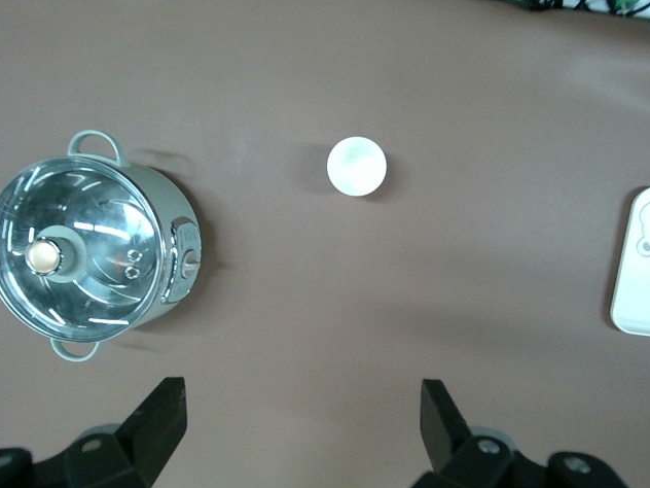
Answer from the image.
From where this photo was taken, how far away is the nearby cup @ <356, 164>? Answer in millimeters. I'd estimate 543 millimeters.
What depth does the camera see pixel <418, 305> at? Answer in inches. It's 24.4 inches away.
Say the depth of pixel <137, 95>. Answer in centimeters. The camera is 62.3 centimeters from pixel <137, 95>.
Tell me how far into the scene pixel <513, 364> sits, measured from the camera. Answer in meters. Depth: 0.615 meters.
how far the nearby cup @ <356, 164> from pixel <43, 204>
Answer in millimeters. roughly 427 millimeters
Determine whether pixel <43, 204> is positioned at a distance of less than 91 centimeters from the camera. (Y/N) Y.
